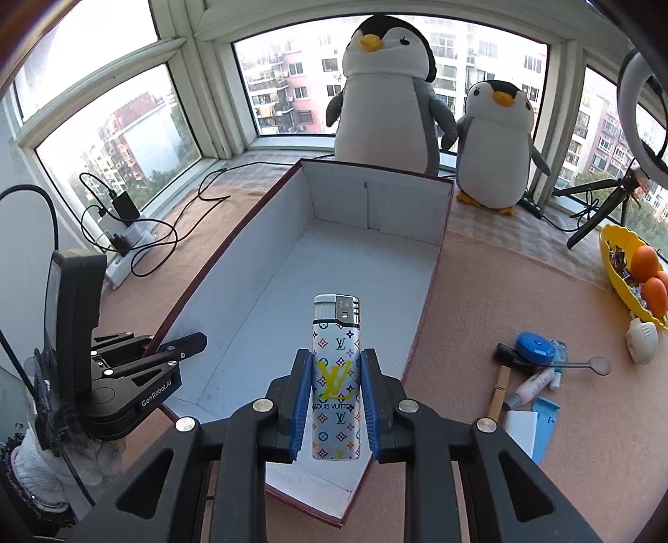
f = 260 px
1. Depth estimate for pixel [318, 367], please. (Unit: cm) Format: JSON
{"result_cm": 11.2}
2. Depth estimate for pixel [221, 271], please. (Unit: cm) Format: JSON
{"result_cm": 22.8}
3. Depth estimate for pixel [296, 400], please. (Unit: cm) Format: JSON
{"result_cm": 8.0}
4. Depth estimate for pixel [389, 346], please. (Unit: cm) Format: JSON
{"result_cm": 25.3}
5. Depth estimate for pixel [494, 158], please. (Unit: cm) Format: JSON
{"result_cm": 28.6}
